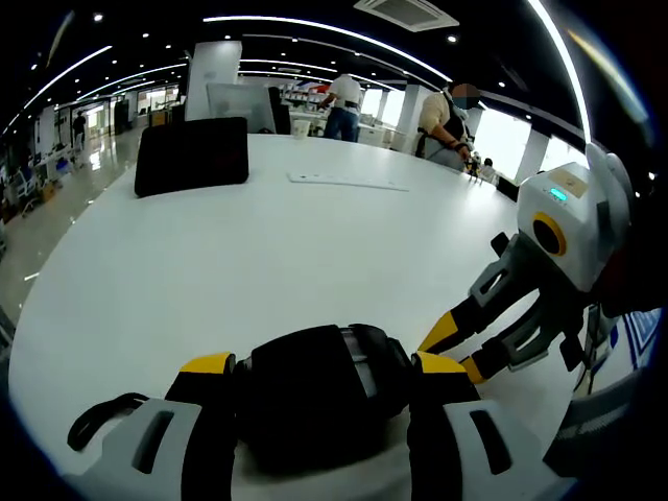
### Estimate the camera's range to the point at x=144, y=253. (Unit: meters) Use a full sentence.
From the lens, the point at x=144, y=253 is about 0.199 m away.

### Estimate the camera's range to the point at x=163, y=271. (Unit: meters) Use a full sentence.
From the lens, the point at x=163, y=271 is about 0.187 m away.

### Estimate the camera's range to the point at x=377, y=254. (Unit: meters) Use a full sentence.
From the lens, the point at x=377, y=254 is about 0.290 m away.

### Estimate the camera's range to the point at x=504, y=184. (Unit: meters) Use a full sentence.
From the lens, the point at x=504, y=184 is about 1.428 m away.

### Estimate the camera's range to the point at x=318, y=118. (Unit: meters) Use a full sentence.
From the lens, the point at x=318, y=118 is about 2.801 m away.

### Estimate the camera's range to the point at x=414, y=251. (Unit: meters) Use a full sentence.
From the lens, the point at x=414, y=251 is about 0.317 m away.

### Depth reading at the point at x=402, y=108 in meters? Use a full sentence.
The distance between the lens and the point at x=402, y=108 is 4.831 m.

